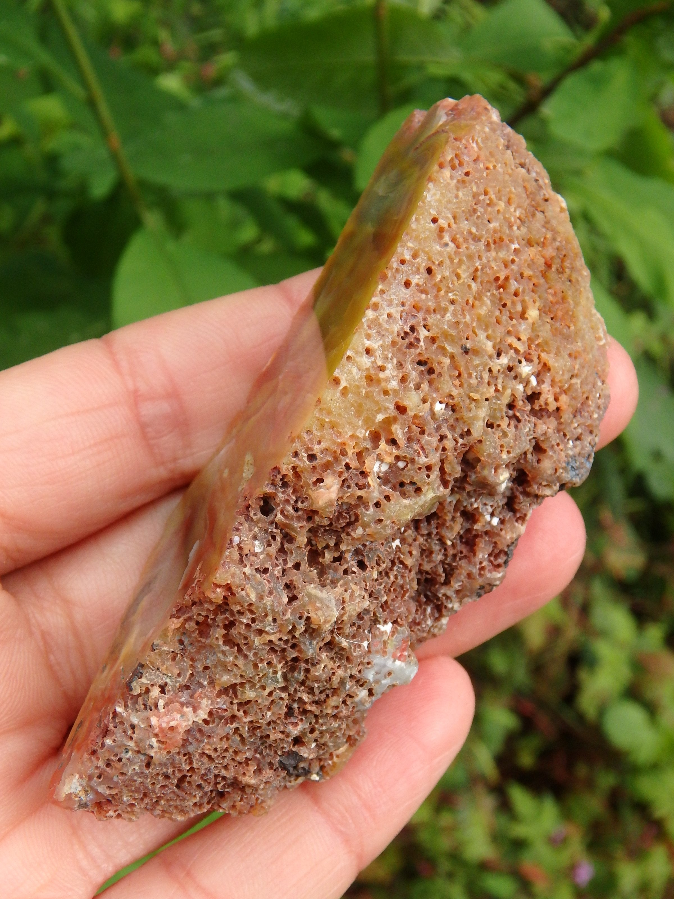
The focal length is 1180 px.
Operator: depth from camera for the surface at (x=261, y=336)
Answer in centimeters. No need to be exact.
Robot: 26cm
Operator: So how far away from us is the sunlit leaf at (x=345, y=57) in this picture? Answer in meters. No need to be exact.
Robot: 0.28m
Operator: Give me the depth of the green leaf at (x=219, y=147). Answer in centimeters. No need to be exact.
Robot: 28cm
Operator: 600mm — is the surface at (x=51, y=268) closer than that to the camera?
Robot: yes
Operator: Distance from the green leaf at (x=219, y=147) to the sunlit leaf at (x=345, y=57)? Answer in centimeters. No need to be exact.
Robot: 4cm
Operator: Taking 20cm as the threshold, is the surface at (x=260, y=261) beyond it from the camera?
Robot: yes
